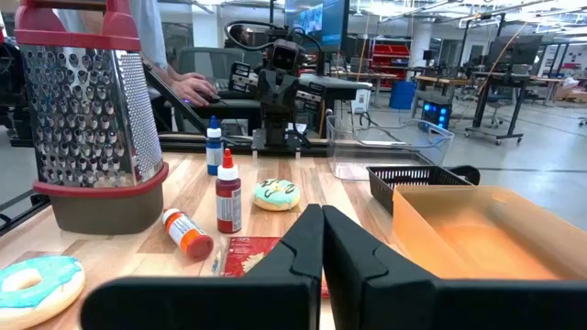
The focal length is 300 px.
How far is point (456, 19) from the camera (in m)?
4.71
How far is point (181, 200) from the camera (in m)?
0.51
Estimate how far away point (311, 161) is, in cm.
73.4
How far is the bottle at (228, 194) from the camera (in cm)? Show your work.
Physical span: about 11.9 cm
Endpoints: (228, 148), (228, 233)
Apparent span = 233 - 148 = 85 px
Distance from the camera = focal length * physical span / apparent span = 300 * 11.9 / 85 = 42.0 cm
